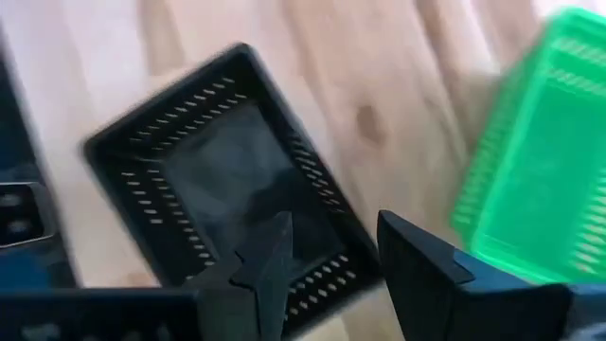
Guess how far the spot at pixel (197, 152) is from the lens. Answer in cm. Roughly is fine. -> roughly 24 centimetres
What's the distance between the spot at pixel (233, 160) and the spot at pixel (197, 152), in cm? Roughly is fine. -> roughly 3 centimetres
camera to the spot at pixel (233, 160) distance pls
Answer in cm. Roughly is fine. -> roughly 24 centimetres
From the camera, how far is the spot at pixel (426, 46), in cm? Roughly is fine. -> roughly 24 centimetres
Would the spot at pixel (534, 197) be more than 50 centimetres from the camera in this shot? True or false? -> false
Could you work out the distance between the spot at pixel (202, 204) and the spot at pixel (534, 197), in cm? Roughly is fine. -> roughly 25 centimetres
camera to the spot at pixel (202, 204) distance pls
Answer in cm. Roughly is fine. -> roughly 24 centimetres
